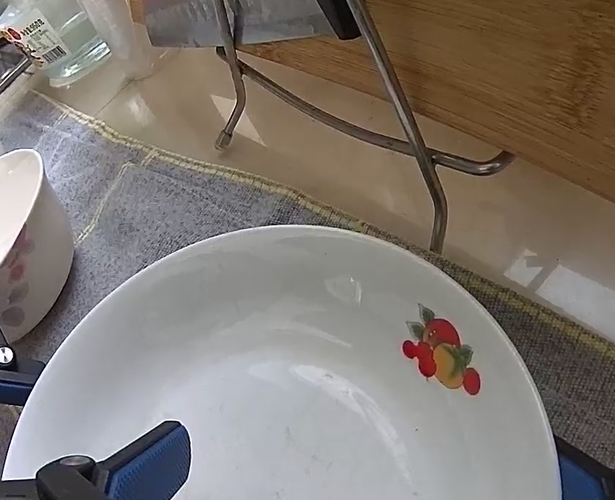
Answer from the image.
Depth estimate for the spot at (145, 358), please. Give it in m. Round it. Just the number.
0.18
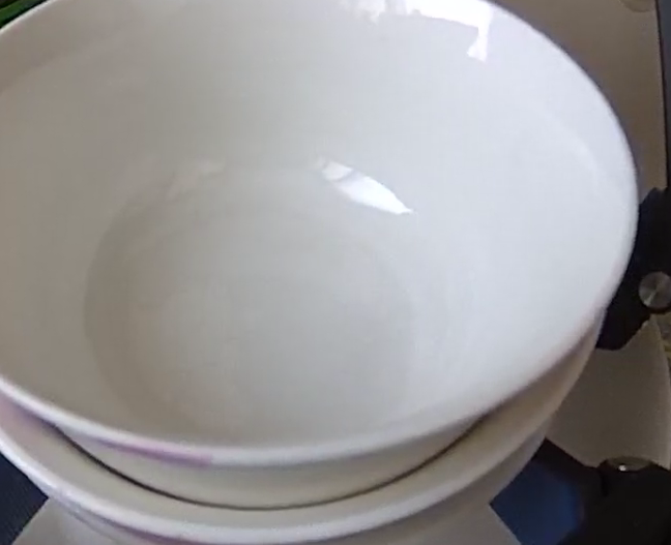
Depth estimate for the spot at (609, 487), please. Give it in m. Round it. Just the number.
0.11
